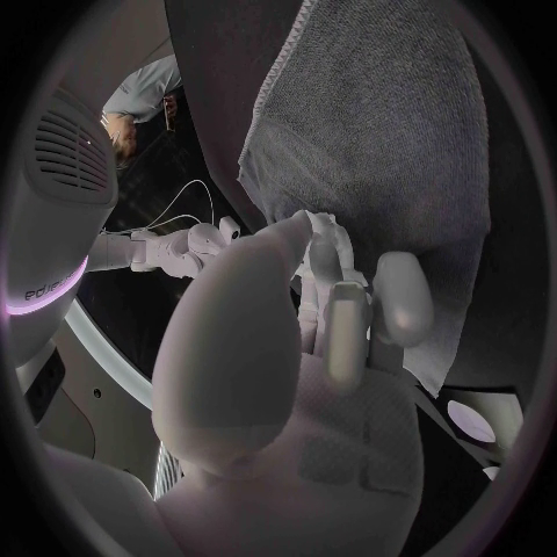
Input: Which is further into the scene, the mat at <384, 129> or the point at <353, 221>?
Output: the point at <353, 221>
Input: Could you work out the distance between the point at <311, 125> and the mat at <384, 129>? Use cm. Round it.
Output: around 5 centimeters
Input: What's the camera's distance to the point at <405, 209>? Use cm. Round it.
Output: around 7 centimeters
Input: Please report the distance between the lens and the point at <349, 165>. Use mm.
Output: around 84 millimeters
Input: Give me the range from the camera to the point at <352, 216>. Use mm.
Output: around 112 millimeters
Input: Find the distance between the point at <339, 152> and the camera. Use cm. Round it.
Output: around 8 centimeters
